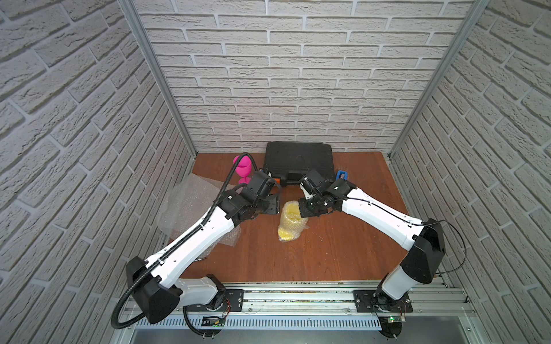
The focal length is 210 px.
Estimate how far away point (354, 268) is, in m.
0.837
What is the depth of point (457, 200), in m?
0.802
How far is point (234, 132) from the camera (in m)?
1.155
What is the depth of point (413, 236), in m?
0.447
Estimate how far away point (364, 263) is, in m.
0.845
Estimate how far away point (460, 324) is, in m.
0.723
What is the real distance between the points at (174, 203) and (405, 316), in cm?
105.4
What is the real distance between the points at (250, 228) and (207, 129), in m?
0.596
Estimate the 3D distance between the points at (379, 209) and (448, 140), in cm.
60.4
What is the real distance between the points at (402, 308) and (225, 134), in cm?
111.1
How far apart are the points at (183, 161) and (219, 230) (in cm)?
83.5
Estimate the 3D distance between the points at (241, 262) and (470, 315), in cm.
85.8
